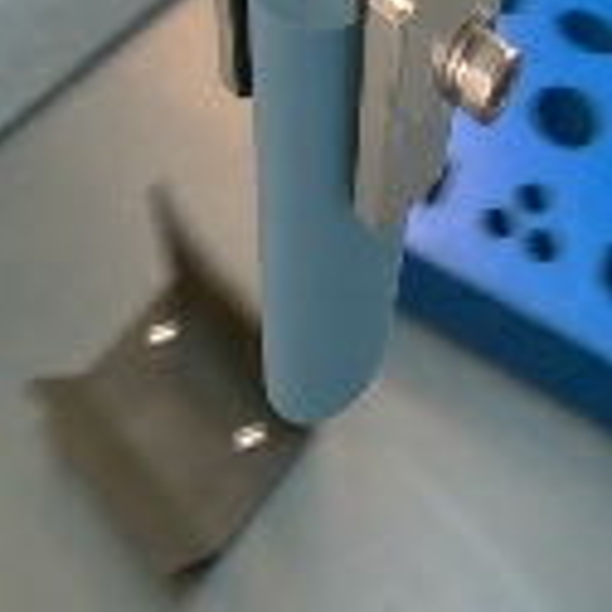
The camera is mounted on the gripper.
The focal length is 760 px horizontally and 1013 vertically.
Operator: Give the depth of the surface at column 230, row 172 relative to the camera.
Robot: about 20.7 inches
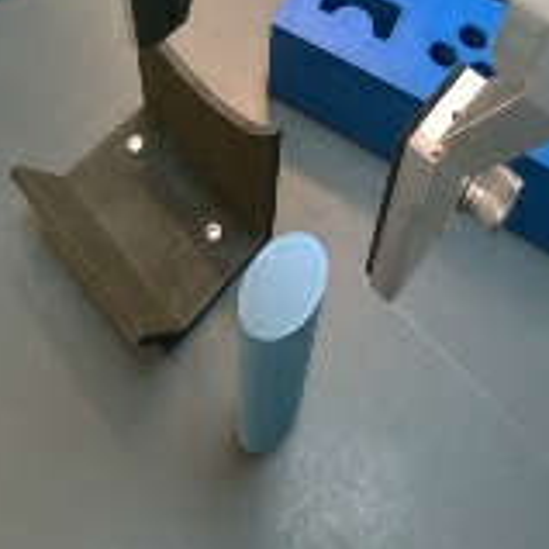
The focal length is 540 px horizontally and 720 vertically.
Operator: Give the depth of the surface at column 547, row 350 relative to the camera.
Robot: about 12.8 inches
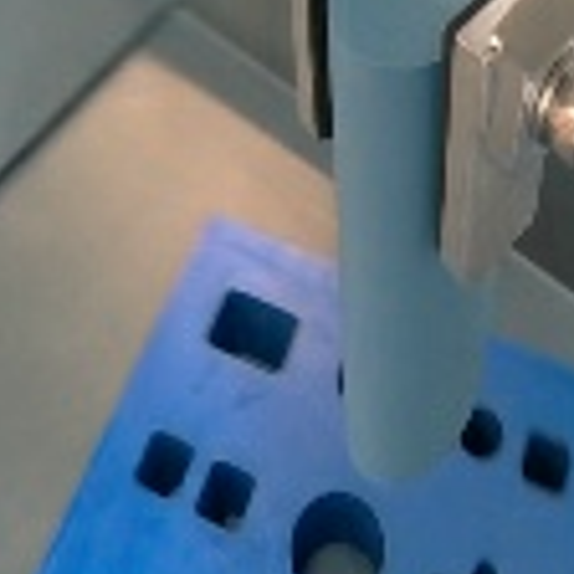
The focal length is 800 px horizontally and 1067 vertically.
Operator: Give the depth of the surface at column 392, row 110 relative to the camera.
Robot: about 4.7 inches
